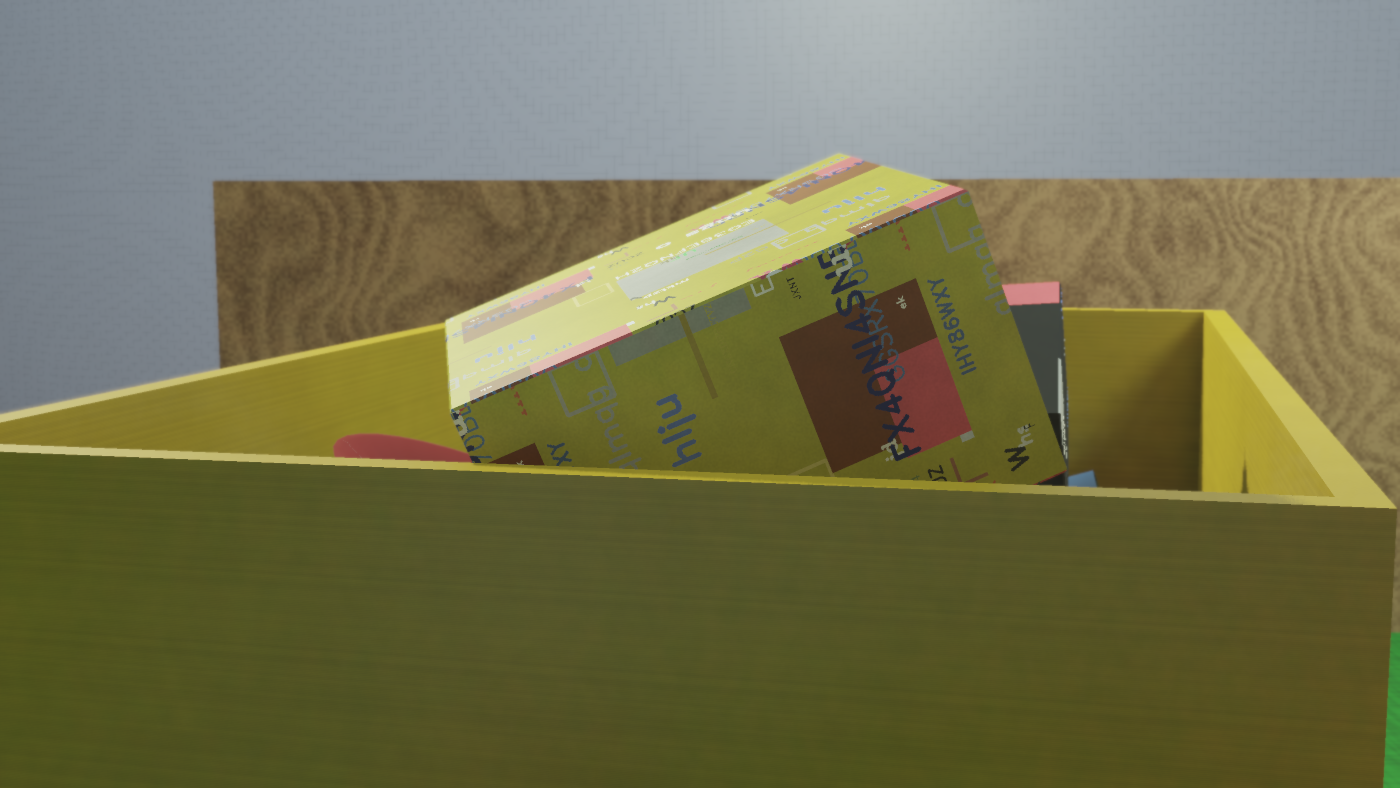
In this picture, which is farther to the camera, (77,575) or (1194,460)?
(1194,460)

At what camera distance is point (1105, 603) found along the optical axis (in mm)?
384

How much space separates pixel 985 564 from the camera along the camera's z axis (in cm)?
38.9

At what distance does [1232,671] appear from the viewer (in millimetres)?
379

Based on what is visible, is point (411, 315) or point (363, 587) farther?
point (411, 315)

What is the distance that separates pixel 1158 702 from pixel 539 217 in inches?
29.09

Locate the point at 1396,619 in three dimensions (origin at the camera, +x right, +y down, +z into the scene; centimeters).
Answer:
(45.5, 14.7, 108.8)

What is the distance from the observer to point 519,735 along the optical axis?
0.423 m

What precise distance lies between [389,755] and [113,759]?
8.2cm

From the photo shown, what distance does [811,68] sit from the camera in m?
3.992

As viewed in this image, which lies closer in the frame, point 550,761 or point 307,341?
point 550,761

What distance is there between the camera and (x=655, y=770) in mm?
415

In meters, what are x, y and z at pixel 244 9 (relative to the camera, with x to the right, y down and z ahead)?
(-1.205, -1.017, 4.408)

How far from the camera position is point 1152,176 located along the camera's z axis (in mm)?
3797

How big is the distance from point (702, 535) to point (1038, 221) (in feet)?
2.314

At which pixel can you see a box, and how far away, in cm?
[768,345], 44.9 cm

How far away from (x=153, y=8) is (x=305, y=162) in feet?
1.992

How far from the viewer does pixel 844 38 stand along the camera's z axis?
3961mm
